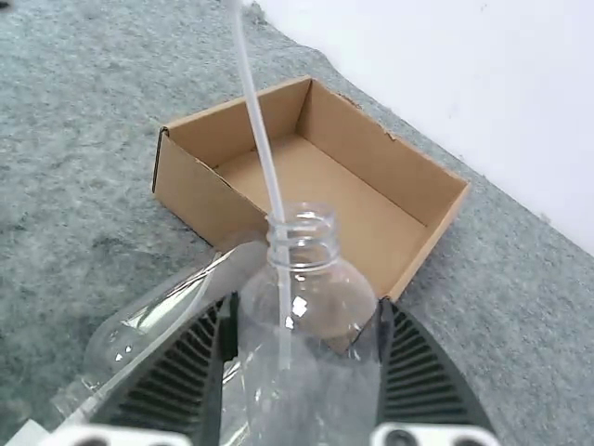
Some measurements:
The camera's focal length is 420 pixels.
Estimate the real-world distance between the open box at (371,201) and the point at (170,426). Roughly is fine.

approximately 27 centimeters

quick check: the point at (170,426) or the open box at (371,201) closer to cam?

the point at (170,426)

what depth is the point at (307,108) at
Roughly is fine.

approximately 35 centimeters

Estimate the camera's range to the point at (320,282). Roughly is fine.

approximately 12 centimeters

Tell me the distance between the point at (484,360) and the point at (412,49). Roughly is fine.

approximately 32 centimeters

